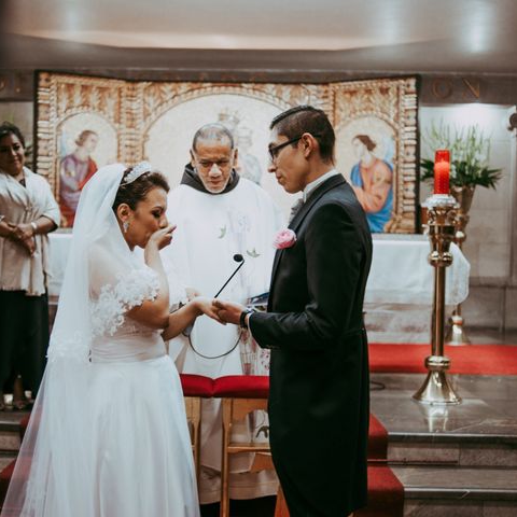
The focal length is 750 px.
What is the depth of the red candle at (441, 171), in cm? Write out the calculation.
Edge pixels: (442, 149), (441, 194)
True span ≈ 30.7 cm
Apparent span = √((442 − 441)² + (194 − 149)²) = 45 px
Distance from the camera = focal length × true span ÷ apparent span = 750 × 30.7 ÷ 45 = 511.7 cm
